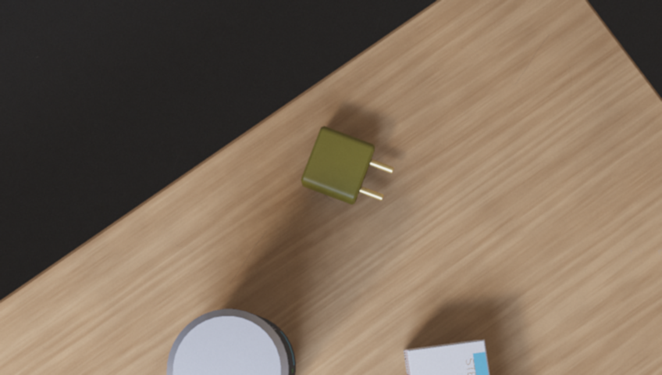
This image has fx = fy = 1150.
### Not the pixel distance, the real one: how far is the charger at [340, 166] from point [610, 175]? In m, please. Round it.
0.18 m

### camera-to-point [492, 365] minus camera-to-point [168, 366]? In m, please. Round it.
0.12 m

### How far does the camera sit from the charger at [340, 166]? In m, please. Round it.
0.73 m

